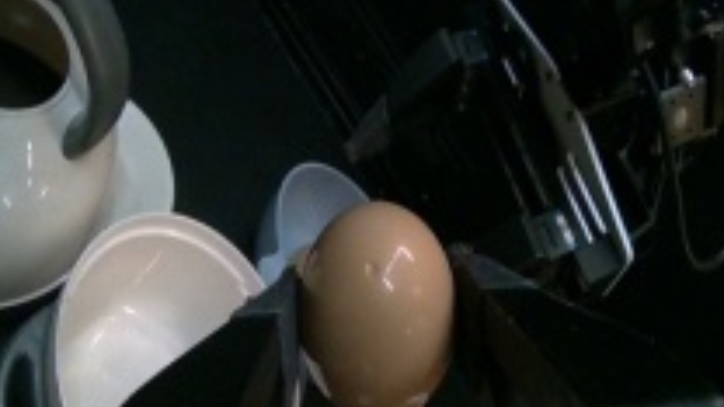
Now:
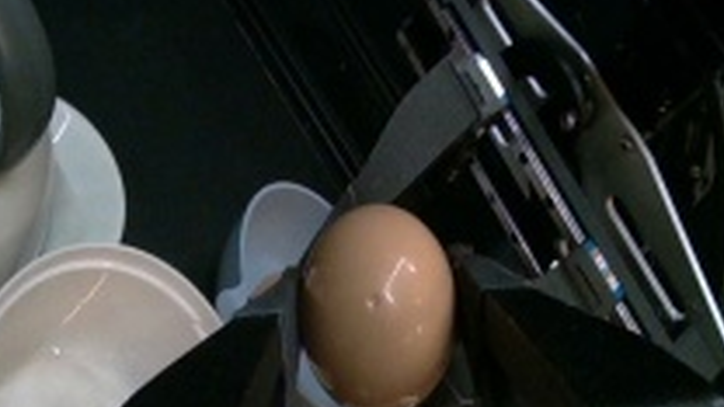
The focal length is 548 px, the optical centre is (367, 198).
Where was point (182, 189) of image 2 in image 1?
[220, 170]
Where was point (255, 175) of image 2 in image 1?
[286, 156]
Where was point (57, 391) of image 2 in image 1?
[122, 344]
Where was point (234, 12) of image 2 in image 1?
[261, 6]
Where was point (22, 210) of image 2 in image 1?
[97, 183]
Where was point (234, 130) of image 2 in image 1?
[264, 116]
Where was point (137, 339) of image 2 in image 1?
[190, 299]
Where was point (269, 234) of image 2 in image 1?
[300, 210]
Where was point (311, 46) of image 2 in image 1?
[332, 38]
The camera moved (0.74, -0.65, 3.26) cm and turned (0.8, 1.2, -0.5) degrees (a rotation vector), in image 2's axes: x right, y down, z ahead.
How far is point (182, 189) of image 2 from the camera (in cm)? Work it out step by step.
Match in image 1: (220, 170)
Lens distortion: small
With the camera's turn undone = (220, 170) rotated by (-0.8, -1.2, 0.5) degrees = (208, 176)
Disparity in x = 208 − 182 = 26 px
Pixels from centre = 208 − 367 = -159 px
Depth = (focal length × move right − pixels from centre × move ahead) / disparity = (548 × 0.74 − (-159) × 3.26) / 26 = (405.52 − (-518.34)) / 26 = 923.86 / 26 = 35.5 cm
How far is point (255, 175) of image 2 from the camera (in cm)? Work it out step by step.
Match in image 1: (286, 156)
Lens distortion: small, but non-square pixels can throw off triangulation
Estimated depth ≈ 42.0 cm
